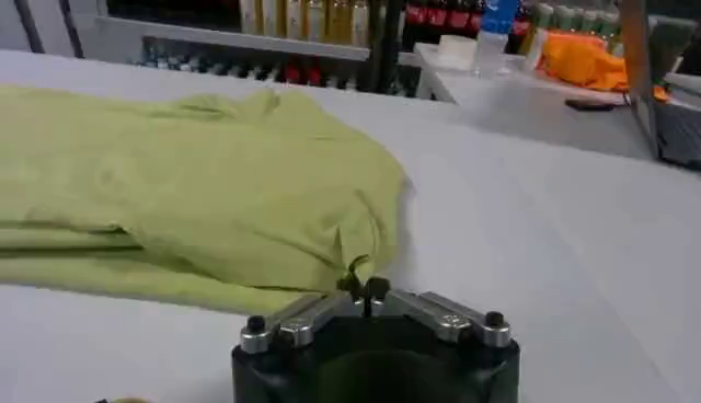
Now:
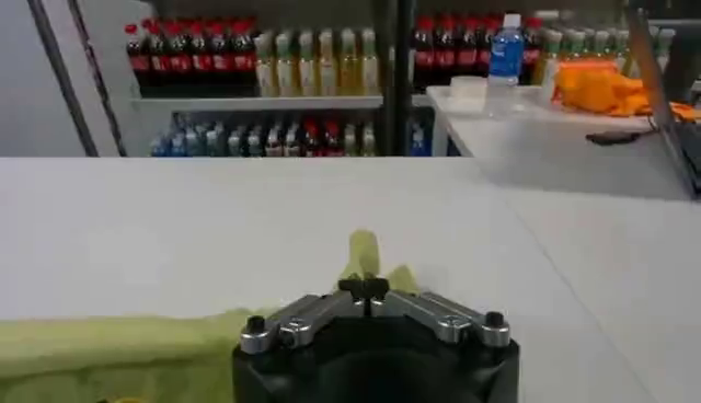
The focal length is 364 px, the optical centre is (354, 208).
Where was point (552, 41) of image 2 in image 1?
[543, 13]
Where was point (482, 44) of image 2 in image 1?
[475, 7]
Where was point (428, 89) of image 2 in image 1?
[417, 45]
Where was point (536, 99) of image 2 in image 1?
[521, 66]
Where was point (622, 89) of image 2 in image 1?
[604, 64]
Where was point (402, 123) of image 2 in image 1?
[386, 81]
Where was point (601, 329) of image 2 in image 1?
[569, 249]
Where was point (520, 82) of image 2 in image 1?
[508, 48]
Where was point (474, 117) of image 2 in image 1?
[461, 73]
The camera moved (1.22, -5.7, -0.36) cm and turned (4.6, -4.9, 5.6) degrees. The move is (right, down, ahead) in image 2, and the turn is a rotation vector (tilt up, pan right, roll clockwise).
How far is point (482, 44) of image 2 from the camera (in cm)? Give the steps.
In image 1: (475, 7)
Lens distortion: small
Without the rotation = (475, 7) rotated by (-4.6, 4.9, -5.6) degrees = (486, 26)
Parallax in y = 26 - 44 = -18 px
Pixels from centre = 26 - 208 = -182 px
Depth = (focal length * move down - pixels from centre * move ahead) / parallax = (364 * (-5.7) - (-182) * (-0.36)) / (-18) = (-2074.8 - 65.52) / (-18) = -2140.32 / (-18) = 118.9 cm
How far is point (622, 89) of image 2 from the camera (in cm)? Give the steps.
In image 1: (604, 64)
Lens distortion: small
Without the rotation = (604, 64) rotated by (-4.6, 4.9, -5.6) degrees = (629, 63)
Parallax in y = 63 - 89 = -26 px
Pixels from centre = 63 - 208 = -145 px
Depth = (focal length * move down - pixels from centre * move ahead) / parallax = (364 * (-5.7) - (-145) * (-0.36)) / (-26) = (-2074.8 - 52.2) / (-26) = -2127 / (-26) = 81.8 cm
